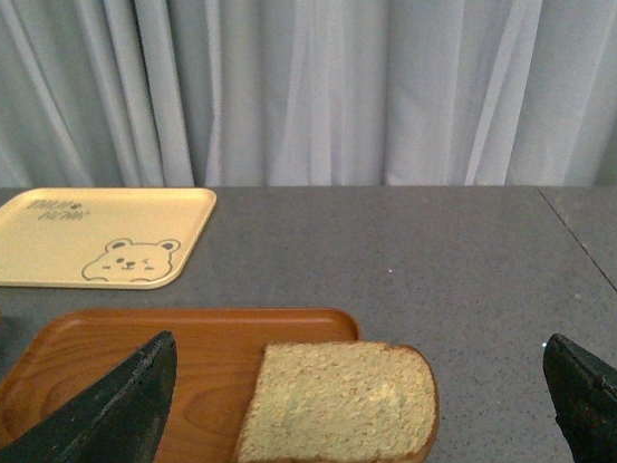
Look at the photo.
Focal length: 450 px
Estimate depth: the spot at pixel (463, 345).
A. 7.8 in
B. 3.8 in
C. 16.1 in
C
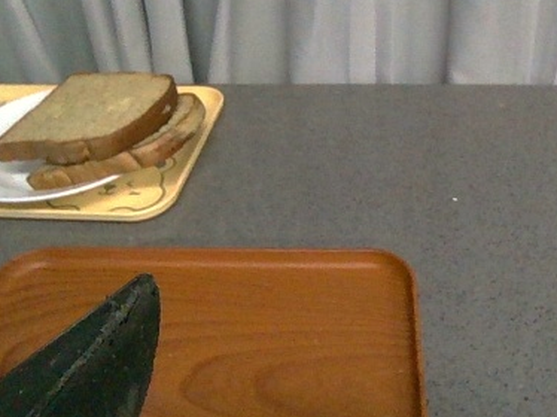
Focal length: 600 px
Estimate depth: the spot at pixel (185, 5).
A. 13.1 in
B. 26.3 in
B
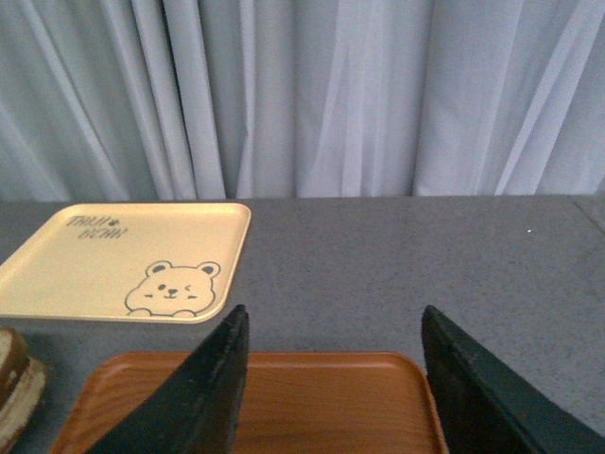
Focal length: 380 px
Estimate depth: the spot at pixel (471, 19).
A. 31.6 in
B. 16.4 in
B
